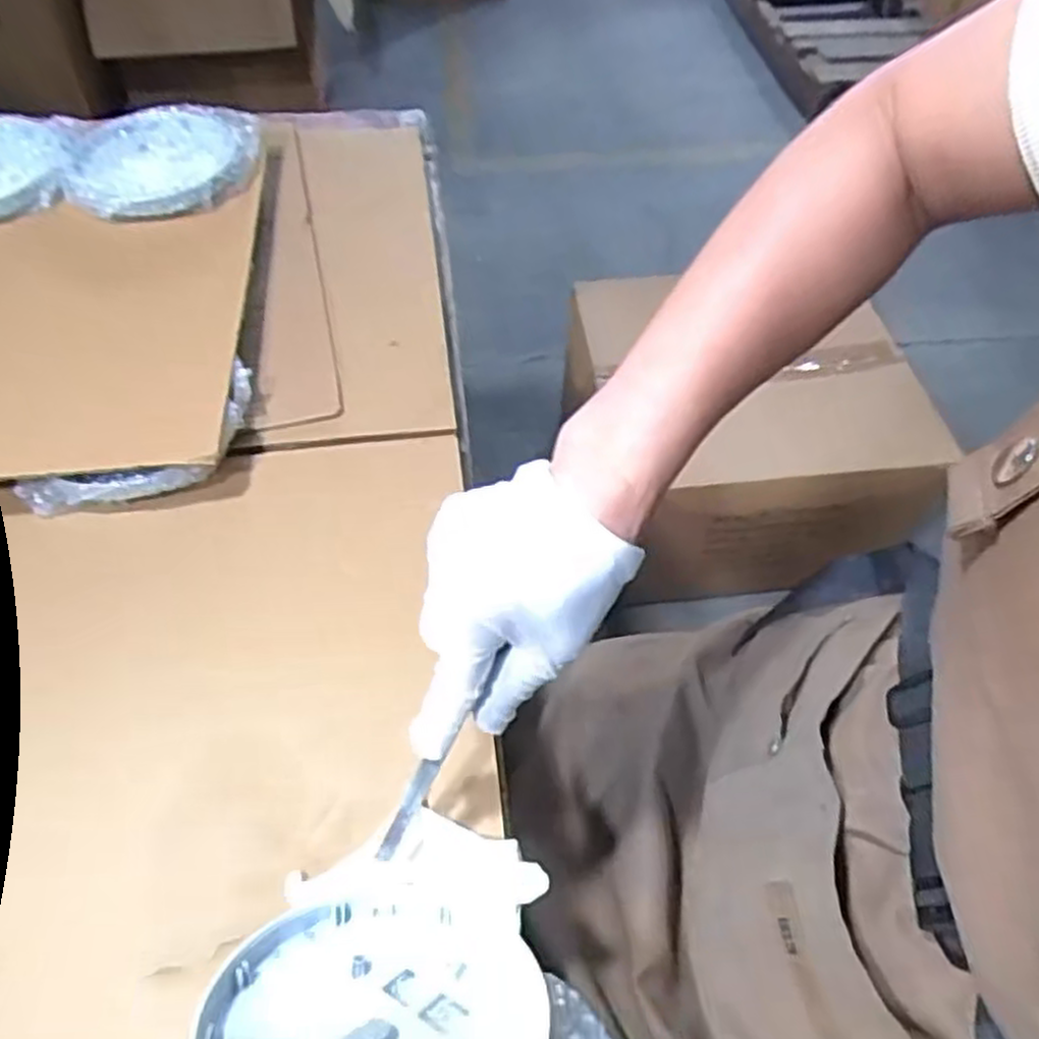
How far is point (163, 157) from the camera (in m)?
0.671
